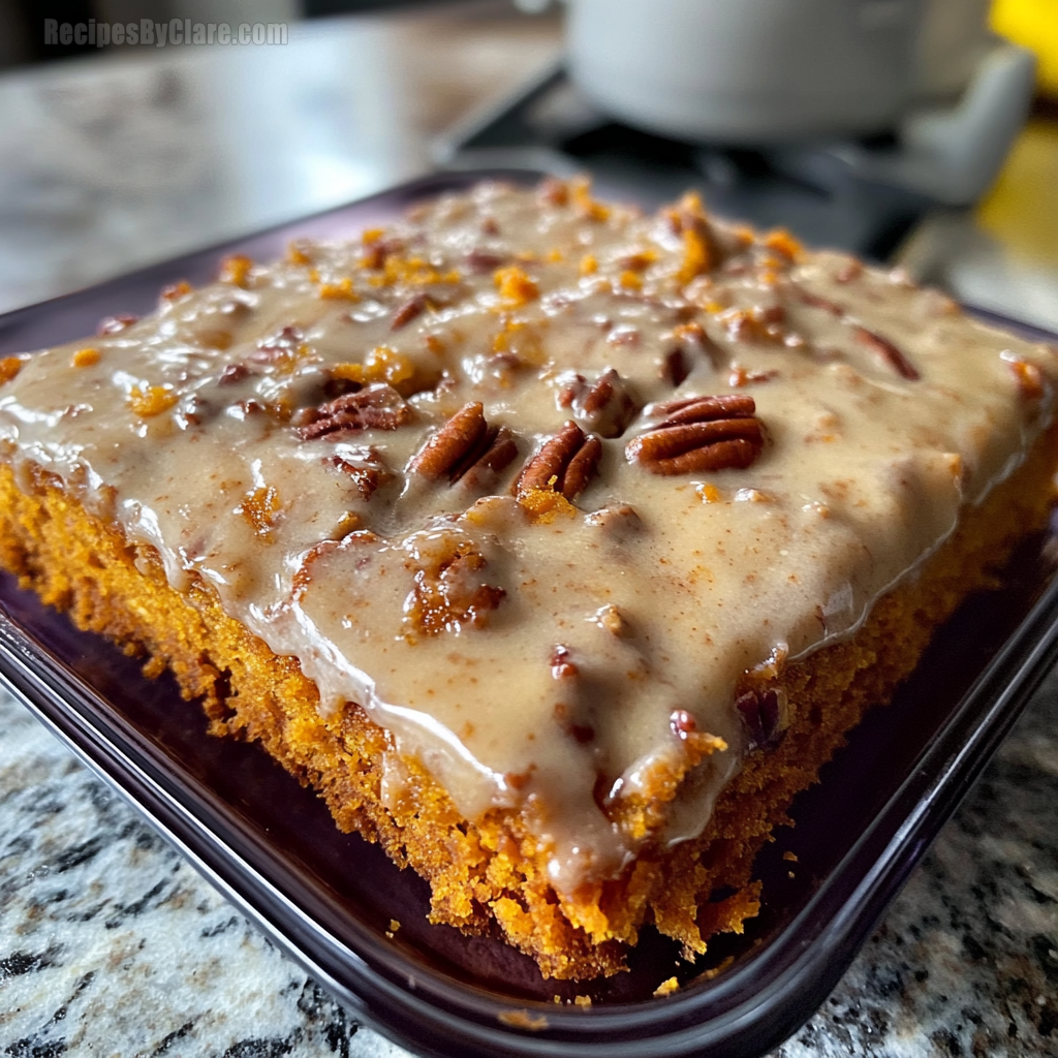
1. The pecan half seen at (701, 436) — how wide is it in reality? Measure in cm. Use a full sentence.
The true width of the pecan half seen at (701, 436) is 1.6 cm.
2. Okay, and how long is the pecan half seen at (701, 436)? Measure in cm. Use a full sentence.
Physically, the pecan half seen at (701, 436) is about 3.0 cm in length.
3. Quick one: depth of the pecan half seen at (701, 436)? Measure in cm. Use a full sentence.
The range from the camera to the pecan half seen at (701, 436) is 32.0 cm.
